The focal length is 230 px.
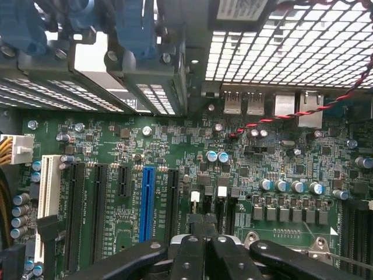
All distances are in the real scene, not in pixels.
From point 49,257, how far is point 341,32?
234 millimetres

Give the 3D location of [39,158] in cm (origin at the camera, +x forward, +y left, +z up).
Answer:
(19.7, 12.7, -1.3)

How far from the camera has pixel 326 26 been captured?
8.3 centimetres

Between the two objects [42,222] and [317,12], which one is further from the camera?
[42,222]

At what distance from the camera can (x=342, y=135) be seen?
0.624 ft

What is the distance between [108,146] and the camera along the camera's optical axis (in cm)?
19.6

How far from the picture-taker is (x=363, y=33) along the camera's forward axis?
0.086 meters

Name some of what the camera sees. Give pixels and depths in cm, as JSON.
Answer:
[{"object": "green board", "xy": [192, 169], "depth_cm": 19.3}]

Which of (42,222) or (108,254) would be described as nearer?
(42,222)

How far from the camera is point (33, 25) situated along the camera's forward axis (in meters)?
0.077

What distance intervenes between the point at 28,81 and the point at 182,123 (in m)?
0.115

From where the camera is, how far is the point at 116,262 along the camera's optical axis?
8.2 centimetres

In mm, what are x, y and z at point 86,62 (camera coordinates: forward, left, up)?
(89, 39, 31)

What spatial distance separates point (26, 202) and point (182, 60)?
0.190 m

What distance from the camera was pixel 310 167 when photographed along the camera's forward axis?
190mm

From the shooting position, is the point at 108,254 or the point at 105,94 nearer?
the point at 105,94

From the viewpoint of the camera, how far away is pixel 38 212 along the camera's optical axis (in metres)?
0.181

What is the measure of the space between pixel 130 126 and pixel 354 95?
0.568ft
